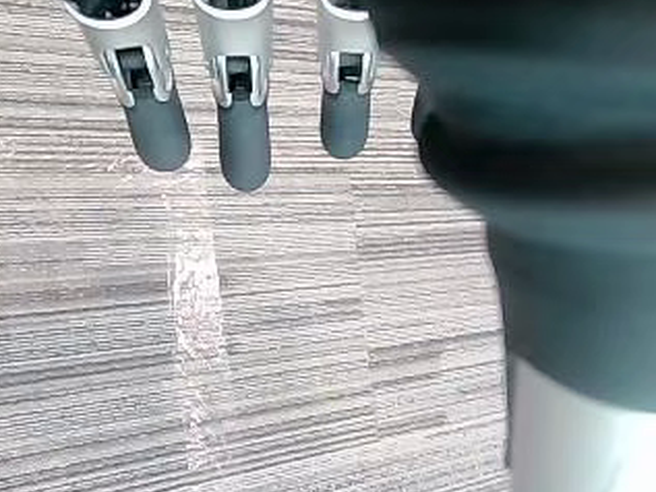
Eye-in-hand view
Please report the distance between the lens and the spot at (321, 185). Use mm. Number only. 657
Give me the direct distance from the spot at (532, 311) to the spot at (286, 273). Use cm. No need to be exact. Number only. 56
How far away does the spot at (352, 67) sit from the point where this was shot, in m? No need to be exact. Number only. 0.15
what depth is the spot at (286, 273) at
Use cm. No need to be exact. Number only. 63
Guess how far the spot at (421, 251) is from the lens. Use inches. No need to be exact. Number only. 28
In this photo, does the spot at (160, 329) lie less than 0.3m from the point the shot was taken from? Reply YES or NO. NO.
